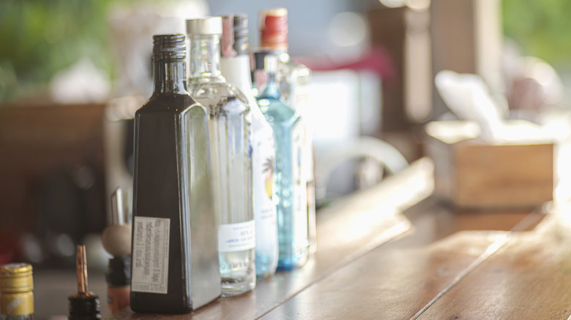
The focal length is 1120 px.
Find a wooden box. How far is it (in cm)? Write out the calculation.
Pixel: (488, 168)
Endpoints: (425, 150), (553, 187)
Span in pixels = √((553 − 425)² + (187 − 150)²) = 133 px
Physical span ≈ 20.8 cm
Distance from the camera = focal length × physical span / span in pixels = 1120 × 20.8 / 133 = 175.2 cm
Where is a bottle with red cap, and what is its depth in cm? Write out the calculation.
Pixel: (290, 93)
Endpoints: (272, 10), (314, 251)
Span in pixels = √((314 − 272)² + (251 − 10)²) = 245 px
Physical span ≈ 30.3 cm
Distance from the camera = focal length × physical span / span in pixels = 1120 × 30.3 / 245 = 138.5 cm
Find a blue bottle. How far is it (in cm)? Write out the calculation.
Pixel: (286, 172)
Endpoints: (273, 54), (298, 266)
Span in pixels = √((298 − 273)² + (266 − 54)²) = 213 px
Physical span ≈ 25.6 cm
Distance from the camera = focal length × physical span / span in pixels = 1120 × 25.6 / 213 = 134.6 cm
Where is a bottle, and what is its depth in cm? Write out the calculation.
Pixel: (226, 155)
Endpoints: (206, 19), (246, 291)
Span in pixels = √((246 − 206)² + (291 − 19)²) = 275 px
Physical span ≈ 30.0 cm
Distance from the camera = focal length × physical span / span in pixels = 1120 × 30.0 / 275 = 122.2 cm
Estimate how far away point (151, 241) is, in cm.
114.7
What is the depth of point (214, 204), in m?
1.204
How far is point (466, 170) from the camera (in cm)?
174.9
